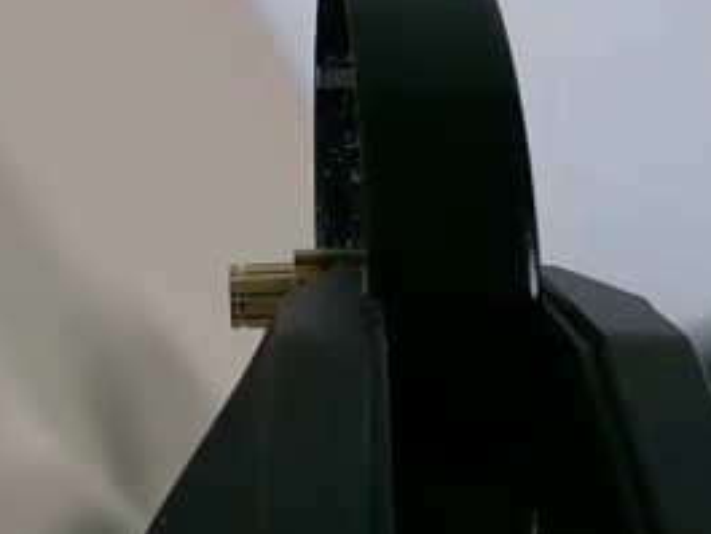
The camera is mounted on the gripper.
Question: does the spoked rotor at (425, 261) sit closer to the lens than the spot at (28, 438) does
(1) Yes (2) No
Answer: (1) Yes

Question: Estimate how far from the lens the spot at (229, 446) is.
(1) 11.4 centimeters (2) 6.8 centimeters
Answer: (2) 6.8 centimeters

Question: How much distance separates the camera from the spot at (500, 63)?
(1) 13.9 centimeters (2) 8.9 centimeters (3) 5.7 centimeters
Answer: (2) 8.9 centimeters

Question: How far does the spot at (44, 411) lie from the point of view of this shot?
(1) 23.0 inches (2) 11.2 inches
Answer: (2) 11.2 inches

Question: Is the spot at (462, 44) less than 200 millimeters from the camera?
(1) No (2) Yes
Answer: (2) Yes

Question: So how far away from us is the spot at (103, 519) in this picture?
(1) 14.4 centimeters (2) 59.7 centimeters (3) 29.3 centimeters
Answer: (3) 29.3 centimeters

